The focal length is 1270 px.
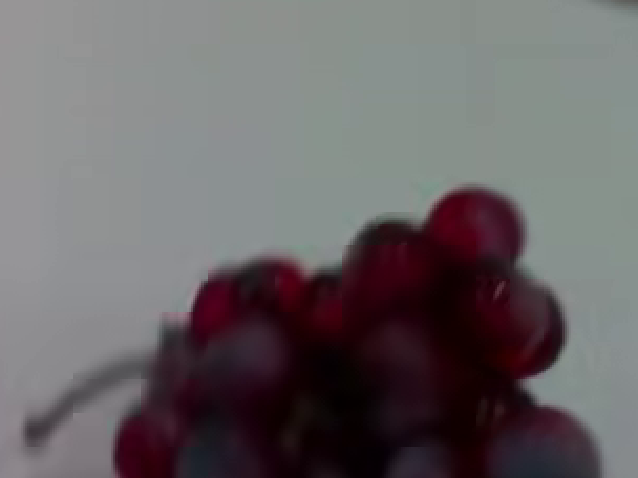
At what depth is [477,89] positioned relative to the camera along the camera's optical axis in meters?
0.393

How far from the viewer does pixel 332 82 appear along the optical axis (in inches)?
14.82

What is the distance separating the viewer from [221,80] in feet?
1.195

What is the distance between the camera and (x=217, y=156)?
1.116 ft

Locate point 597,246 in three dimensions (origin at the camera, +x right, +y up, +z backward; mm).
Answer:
(77, -2, -351)

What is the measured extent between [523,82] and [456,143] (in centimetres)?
4.6

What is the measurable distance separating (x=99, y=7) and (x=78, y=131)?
5.9 cm

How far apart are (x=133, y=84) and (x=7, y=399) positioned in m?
0.113

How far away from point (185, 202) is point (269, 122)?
4.4 cm

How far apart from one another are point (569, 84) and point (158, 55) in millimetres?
134

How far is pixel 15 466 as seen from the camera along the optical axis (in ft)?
0.853

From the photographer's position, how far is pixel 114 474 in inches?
10.25

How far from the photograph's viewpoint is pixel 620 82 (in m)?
0.414

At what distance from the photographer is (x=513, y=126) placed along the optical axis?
38.3 centimetres

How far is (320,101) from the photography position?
0.369 meters

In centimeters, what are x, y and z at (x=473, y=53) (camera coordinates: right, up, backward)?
(5.0, 6.0, -40.7)

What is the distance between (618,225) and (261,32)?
0.399 feet

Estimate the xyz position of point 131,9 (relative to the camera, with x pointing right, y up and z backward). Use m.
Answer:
(-0.056, 0.069, -0.379)
